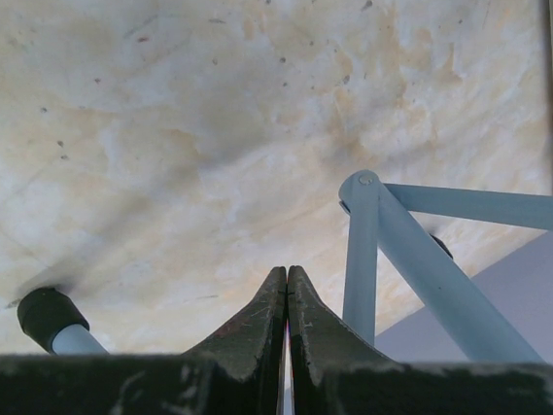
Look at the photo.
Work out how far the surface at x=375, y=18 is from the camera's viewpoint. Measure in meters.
It's about 0.159 meters away.
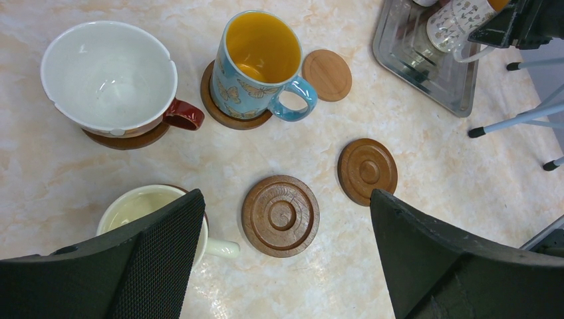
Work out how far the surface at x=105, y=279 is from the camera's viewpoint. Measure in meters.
It's about 0.068 meters away.
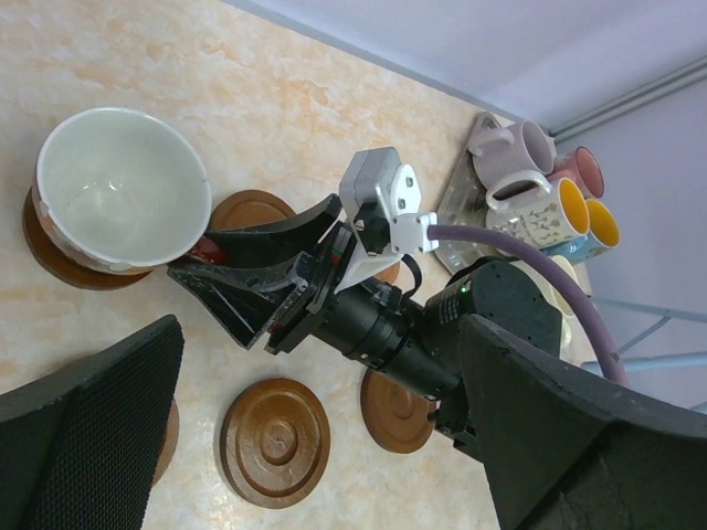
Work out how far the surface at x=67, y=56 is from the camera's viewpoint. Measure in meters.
It's about 0.383 meters away.
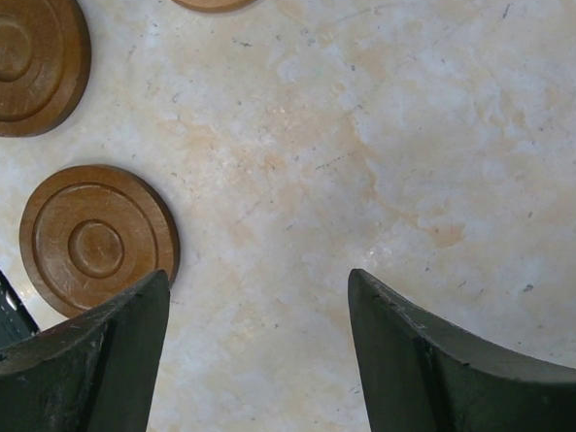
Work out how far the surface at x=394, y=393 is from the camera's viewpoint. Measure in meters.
It's about 0.098 meters away.
